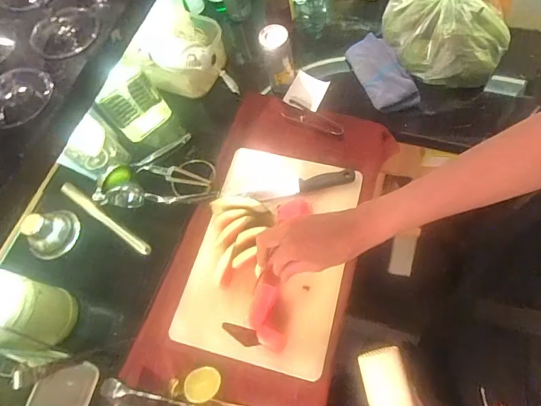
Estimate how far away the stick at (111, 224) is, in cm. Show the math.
Opposite edges: (62, 185), (149, 254)
Actual size: about 19.9 cm
Apparent size = sqrt((149 - 62)^2 + (254 - 185)^2) = 111 px
Focal length: about 400 px
Depth = focal length * actual size / apparent size = 400 * 19.9 / 111 = 71.7 cm
